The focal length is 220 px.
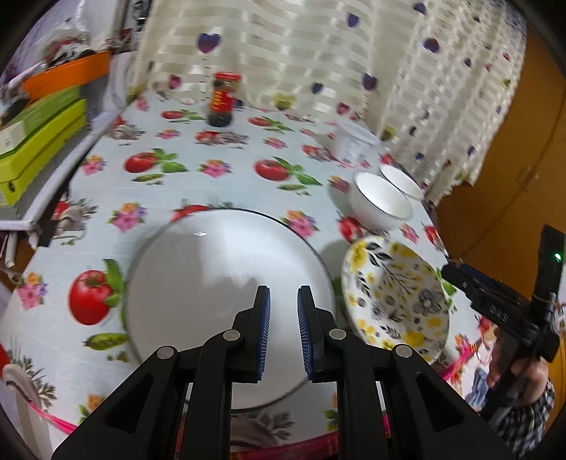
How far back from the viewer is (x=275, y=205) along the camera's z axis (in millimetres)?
330

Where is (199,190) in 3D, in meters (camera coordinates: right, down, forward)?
(-0.125, -0.071, 0.308)

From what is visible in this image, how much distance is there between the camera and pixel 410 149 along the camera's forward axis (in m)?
0.80

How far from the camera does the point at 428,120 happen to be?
0.68 meters

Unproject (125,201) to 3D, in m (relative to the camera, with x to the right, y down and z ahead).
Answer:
(-0.228, -0.053, 0.255)

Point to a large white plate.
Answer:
(219,283)

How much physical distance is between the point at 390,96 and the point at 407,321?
66.5 centimetres

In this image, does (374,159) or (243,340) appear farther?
(374,159)

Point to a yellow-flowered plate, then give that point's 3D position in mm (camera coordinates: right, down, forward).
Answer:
(396, 293), at (162, 80, 270)

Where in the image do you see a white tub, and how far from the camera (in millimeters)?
(351, 143), 452 millimeters

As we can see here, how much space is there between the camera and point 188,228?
193 millimetres

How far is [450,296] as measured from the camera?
31.2cm

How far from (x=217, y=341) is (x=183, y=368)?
1.7 cm

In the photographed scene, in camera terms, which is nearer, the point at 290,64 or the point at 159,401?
the point at 159,401

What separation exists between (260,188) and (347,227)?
157 mm

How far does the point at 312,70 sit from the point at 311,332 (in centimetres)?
69.2

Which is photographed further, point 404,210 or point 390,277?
point 404,210

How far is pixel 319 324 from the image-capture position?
0.09 metres

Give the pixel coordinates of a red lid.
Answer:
[227, 76]

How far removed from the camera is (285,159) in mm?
432

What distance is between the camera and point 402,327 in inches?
9.34
